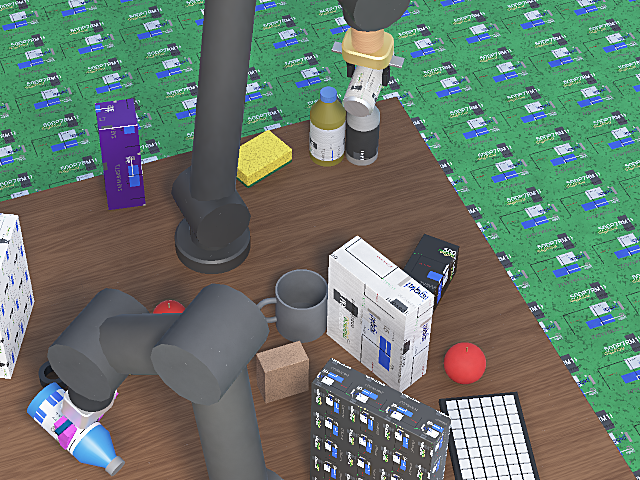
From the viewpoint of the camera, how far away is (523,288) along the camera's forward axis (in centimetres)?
385.7

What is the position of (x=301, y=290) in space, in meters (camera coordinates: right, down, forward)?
(-0.032, 0.086, 2.667)

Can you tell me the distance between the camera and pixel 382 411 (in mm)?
2207

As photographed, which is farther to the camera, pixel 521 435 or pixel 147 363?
pixel 521 435

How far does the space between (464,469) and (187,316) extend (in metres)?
0.654

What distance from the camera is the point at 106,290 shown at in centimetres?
220.0

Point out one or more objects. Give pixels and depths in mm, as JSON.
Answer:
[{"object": "sponge", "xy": [262, 158], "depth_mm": 2879}]

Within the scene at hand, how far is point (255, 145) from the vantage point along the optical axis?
290.1cm

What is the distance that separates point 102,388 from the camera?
2.153 metres

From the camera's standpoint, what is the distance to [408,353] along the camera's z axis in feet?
8.209

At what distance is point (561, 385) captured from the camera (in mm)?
2586

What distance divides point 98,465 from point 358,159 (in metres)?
0.823

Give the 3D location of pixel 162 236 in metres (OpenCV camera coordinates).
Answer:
(-0.281, -0.006, 2.792)

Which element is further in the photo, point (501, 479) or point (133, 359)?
point (501, 479)

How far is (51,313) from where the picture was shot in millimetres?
2671

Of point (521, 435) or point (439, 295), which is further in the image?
point (439, 295)

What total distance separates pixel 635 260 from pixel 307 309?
5.174 ft

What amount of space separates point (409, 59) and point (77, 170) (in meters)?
0.996
